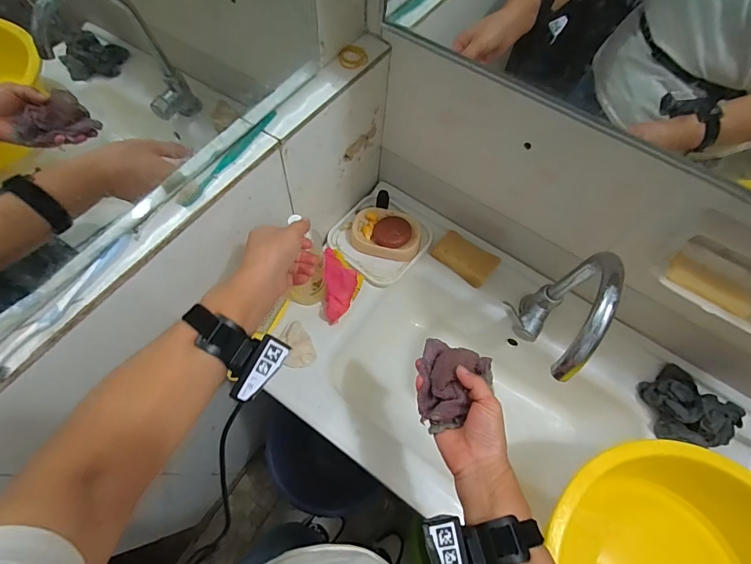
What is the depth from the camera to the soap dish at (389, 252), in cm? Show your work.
Opposite edges: (350, 226), (420, 241)
True span across the line of sight ≈ 13.9 cm
Span in the image = √((420 - 350)² + (241 - 226)²) = 72 px
Focal length ≈ 390 px
Depth = focal length × true span / span in the image = 390 × 13.9 / 72 = 75.3 cm
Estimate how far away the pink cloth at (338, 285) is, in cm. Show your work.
Opposite edges: (331, 248), (330, 324)
True span across the line of sight ≈ 13.8 cm
Span in the image = √((331 - 330)² + (324 - 248)²) = 76 px
Depth = focal length × true span / span in the image = 390 × 13.8 / 76 = 70.8 cm
